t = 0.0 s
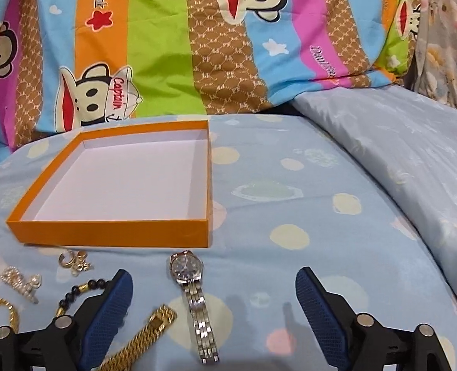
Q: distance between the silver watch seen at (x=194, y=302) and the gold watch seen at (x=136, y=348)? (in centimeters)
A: That's roughly 5.2 cm.
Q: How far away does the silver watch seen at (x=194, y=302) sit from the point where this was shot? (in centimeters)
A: Roughly 14.8 cm from the viewpoint.
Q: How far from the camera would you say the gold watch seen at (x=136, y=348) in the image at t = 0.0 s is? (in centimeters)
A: The depth is 11.8 cm.
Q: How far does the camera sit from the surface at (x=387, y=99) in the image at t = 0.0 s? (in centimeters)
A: 51.6 cm.
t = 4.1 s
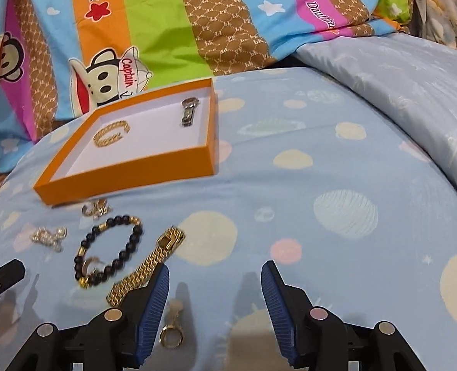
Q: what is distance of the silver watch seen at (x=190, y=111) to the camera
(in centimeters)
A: Depth: 31.0 cm.
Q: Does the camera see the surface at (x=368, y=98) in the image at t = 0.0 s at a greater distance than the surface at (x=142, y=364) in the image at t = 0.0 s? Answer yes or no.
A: yes
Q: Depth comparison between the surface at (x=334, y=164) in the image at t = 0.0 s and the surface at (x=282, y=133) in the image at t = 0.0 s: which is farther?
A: The surface at (x=282, y=133) in the image at t = 0.0 s is more distant.
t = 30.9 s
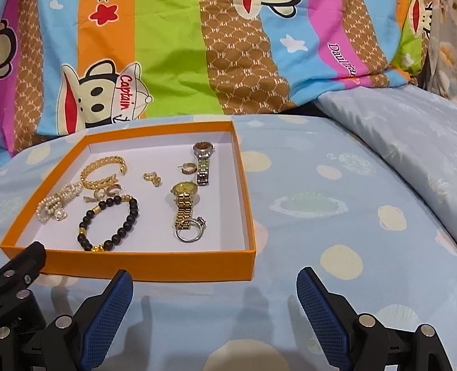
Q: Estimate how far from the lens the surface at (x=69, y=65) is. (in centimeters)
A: The depth is 37.2 cm.
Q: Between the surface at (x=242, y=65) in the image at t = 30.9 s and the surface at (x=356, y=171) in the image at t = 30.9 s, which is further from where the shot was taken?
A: My answer is the surface at (x=242, y=65) in the image at t = 30.9 s.
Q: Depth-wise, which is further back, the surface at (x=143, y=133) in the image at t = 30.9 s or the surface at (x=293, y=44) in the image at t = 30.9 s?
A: I'd go with the surface at (x=293, y=44) in the image at t = 30.9 s.
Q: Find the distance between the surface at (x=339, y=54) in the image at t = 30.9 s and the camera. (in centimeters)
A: Roughly 49.8 cm from the viewpoint.
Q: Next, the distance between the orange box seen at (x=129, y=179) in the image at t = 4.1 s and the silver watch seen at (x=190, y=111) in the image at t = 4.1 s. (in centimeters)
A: I get 14.7 cm.
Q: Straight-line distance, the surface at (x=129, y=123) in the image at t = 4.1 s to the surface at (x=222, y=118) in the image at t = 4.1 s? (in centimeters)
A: About 15.3 cm apart.
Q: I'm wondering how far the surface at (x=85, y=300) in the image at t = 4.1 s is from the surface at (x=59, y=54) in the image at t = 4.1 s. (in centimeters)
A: approx 61.5 cm
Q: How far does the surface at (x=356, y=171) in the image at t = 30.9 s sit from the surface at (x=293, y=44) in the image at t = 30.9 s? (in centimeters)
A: About 37.7 cm, straight-line.
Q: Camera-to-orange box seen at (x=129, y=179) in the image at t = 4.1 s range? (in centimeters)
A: It's 20.4 cm away.
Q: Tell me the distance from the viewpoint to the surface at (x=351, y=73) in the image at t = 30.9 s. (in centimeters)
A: I'd say 46.3 cm.
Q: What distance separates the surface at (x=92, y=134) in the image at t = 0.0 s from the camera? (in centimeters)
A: About 32.8 cm.
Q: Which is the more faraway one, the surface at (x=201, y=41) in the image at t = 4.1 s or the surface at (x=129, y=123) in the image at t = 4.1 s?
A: The surface at (x=201, y=41) in the image at t = 4.1 s is further away.
